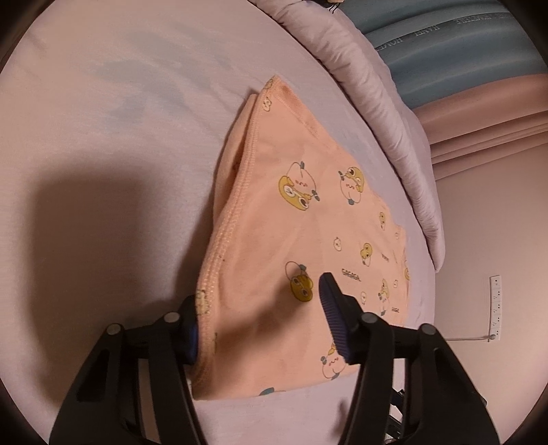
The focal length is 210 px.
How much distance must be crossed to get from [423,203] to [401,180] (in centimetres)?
12.3

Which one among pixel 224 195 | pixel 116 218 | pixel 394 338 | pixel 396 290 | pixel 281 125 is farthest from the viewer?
pixel 396 290

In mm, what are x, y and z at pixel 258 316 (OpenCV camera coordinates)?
(-10, 52, 111)

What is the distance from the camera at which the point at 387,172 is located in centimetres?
40.1

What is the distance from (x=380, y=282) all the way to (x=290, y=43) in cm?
39.4

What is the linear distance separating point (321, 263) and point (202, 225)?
0.306ft

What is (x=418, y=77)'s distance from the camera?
0.764 meters

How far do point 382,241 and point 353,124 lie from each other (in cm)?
21.0

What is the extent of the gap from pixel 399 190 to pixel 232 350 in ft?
1.655

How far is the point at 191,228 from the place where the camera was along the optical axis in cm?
11.2

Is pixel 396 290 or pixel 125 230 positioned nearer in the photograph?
pixel 125 230

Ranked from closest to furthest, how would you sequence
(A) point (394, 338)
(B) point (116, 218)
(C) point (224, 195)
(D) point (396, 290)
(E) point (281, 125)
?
(A) point (394, 338)
(B) point (116, 218)
(C) point (224, 195)
(E) point (281, 125)
(D) point (396, 290)

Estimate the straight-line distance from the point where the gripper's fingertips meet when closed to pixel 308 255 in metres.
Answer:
0.034

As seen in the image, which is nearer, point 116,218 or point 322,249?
point 116,218

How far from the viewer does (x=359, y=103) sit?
34.9cm

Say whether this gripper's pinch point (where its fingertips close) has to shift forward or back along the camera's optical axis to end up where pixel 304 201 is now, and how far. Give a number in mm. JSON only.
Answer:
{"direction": "forward", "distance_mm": 33}

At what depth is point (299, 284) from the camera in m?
0.137

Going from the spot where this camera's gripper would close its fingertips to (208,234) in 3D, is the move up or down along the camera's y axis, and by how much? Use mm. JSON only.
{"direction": "up", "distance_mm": 29}

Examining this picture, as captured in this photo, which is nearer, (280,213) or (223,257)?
(223,257)

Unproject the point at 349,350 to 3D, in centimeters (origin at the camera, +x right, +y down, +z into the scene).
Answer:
(2.9, 4.8, 6.7)

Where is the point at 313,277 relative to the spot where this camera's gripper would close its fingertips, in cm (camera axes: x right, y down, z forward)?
(2.8, 0.4, 1.8)

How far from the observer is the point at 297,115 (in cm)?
18.1

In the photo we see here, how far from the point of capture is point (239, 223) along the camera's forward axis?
0.115 m

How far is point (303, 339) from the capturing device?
0.128 m

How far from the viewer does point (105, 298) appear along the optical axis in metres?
0.072

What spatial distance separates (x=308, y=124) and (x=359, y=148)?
0.163m

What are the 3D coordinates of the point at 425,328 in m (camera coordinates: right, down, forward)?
(0.063, 0.044, 0.064)
